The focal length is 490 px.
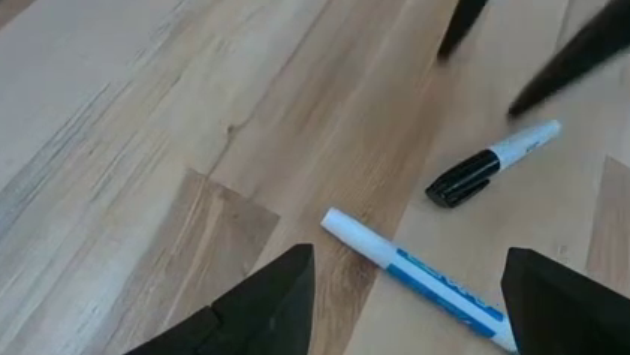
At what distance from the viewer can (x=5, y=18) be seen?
8.09 inches

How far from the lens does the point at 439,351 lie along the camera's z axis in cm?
18.0

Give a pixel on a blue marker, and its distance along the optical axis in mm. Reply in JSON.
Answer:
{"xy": [427, 279], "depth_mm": 181}

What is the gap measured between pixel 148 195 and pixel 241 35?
0.281 feet

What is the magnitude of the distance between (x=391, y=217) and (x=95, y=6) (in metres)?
0.154

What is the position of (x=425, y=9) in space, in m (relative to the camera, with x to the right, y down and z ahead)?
(0.060, -0.090, 0.256)

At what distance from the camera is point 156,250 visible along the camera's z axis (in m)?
0.178

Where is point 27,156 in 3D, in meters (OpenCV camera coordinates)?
(-0.101, -0.007, 0.184)

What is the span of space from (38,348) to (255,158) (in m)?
0.096

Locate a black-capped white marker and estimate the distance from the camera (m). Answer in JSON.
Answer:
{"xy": [494, 164], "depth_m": 0.208}

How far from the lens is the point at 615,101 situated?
25.7 cm

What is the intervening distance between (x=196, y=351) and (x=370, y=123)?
168 millimetres

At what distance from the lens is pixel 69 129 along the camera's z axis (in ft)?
0.626

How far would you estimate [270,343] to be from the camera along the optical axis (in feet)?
0.239

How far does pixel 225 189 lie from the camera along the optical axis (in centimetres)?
19.2

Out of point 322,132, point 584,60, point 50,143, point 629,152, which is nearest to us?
point 584,60

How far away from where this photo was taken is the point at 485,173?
20.7 cm

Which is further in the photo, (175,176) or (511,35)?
(511,35)

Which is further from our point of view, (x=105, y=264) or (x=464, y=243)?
(x=464, y=243)
